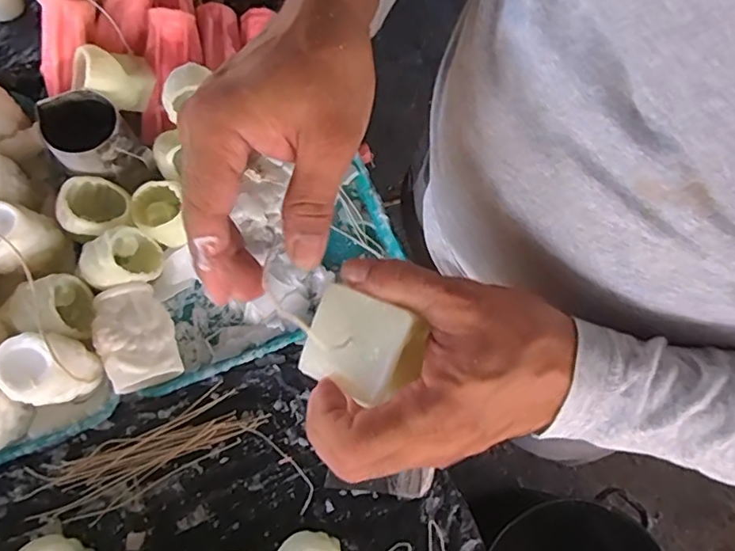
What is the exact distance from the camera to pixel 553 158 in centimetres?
25.4

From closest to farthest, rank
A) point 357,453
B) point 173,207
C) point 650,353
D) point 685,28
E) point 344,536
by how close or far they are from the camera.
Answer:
point 685,28 < point 357,453 < point 650,353 < point 344,536 < point 173,207

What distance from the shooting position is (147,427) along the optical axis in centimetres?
57.3

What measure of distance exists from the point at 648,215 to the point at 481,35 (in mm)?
122

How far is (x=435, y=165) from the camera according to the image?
13.68 inches

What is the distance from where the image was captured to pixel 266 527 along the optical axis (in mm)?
550

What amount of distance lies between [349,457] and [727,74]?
0.199m

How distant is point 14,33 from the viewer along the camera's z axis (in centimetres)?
66.0

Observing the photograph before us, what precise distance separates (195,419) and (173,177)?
264 millimetres

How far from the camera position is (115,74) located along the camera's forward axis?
0.573 metres

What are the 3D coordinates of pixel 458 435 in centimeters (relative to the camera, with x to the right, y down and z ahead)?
(4.0, 7.1, 24.3)

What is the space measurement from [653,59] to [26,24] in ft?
2.481

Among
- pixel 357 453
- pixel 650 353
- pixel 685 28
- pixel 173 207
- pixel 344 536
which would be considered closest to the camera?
pixel 685 28

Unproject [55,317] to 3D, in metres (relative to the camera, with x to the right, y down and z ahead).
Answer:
(-0.318, 0.042, 0.532)

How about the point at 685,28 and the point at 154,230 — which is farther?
the point at 154,230

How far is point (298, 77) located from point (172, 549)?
0.511m

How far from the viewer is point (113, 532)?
1.779ft

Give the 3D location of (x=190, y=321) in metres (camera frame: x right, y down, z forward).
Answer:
(-0.203, 0.052, 0.608)

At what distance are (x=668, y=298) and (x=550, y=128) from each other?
0.320ft

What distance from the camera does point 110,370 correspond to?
0.534 m

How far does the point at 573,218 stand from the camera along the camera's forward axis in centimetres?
25.5

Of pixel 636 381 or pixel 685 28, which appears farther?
pixel 636 381

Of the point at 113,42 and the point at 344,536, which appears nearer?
the point at 344,536
